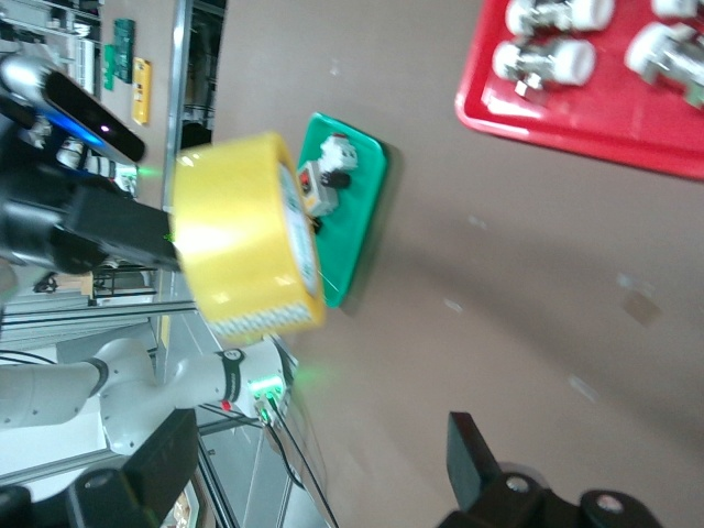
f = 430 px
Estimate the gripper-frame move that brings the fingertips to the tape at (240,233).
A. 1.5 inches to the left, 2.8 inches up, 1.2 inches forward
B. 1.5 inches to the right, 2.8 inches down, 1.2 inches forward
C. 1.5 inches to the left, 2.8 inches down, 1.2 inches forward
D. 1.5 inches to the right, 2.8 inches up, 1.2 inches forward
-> A.
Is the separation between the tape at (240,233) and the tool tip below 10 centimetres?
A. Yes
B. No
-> A.
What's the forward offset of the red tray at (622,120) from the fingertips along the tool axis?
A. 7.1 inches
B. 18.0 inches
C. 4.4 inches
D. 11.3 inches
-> D.
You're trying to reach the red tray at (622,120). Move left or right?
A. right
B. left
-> A.
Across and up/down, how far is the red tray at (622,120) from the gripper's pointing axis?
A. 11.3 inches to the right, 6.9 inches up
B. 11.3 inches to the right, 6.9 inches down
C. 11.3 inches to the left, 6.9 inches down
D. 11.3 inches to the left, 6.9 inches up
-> A.
